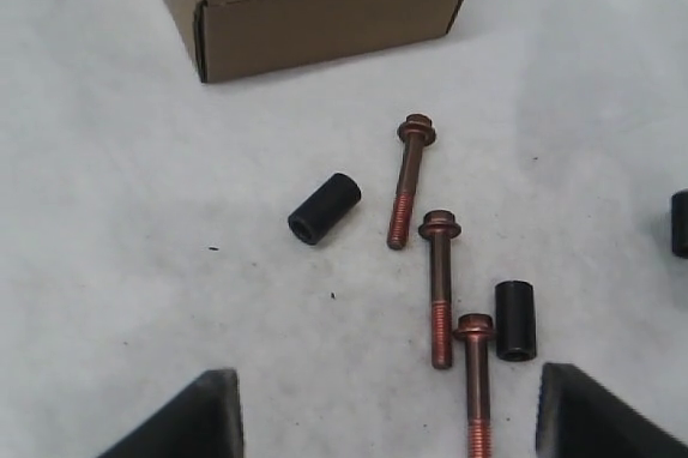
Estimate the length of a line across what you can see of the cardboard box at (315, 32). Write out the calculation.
Physical size ≈ 14.5 cm
Edges: (180, 32), (446, 32)
Size in the image = 446 - 180 = 266 px
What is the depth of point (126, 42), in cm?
29.6
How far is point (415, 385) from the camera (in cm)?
25.4
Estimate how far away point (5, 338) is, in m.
0.224
